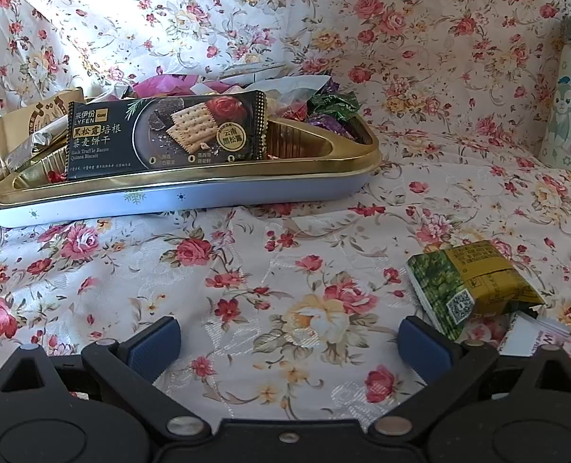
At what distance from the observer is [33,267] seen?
0.587 feet

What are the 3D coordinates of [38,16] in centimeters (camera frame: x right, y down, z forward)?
(-26.4, -23.1, 25.2)

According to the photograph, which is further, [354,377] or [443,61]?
[443,61]

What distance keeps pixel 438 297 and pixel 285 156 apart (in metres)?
0.130

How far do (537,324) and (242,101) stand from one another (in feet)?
0.702

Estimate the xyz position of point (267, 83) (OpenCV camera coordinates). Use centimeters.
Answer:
(-1.6, -13.1, 29.3)

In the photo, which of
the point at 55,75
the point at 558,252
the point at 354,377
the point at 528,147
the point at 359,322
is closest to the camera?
the point at 354,377

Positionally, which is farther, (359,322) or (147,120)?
(147,120)

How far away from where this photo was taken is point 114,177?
19.9 centimetres

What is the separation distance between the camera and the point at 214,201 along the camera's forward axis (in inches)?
8.38

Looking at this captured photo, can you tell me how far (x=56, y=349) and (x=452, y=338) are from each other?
0.613 ft

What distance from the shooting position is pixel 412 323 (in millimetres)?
125

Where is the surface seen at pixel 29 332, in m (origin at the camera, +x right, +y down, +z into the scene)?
(-0.133, 0.051, 0.142)

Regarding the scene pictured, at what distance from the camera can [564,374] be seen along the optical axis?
6.1cm

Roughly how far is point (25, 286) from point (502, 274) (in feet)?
0.853

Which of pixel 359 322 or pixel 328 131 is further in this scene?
pixel 328 131

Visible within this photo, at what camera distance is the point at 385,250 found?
195 millimetres

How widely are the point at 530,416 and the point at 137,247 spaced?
0.200 metres

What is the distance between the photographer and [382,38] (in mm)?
317

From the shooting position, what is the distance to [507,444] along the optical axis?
1.79 inches

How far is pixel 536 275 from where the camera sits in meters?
0.176

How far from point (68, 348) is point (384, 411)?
14.5cm

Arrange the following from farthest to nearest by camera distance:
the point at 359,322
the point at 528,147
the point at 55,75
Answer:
the point at 528,147
the point at 55,75
the point at 359,322
